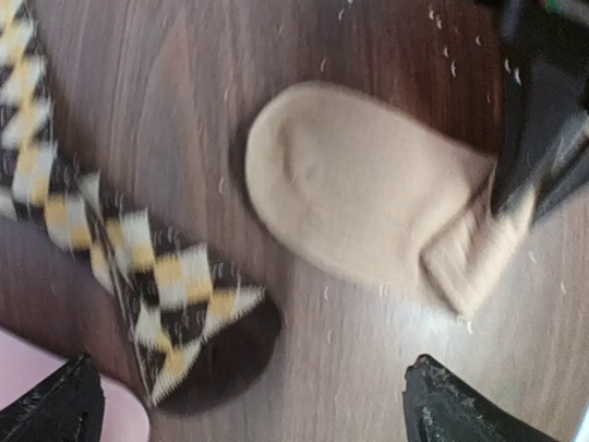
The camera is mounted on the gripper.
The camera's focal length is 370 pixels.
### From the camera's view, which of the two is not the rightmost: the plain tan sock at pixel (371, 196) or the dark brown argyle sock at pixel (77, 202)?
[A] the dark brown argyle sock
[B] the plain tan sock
A

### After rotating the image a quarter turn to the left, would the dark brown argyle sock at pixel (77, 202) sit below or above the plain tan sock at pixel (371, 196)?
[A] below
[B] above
A

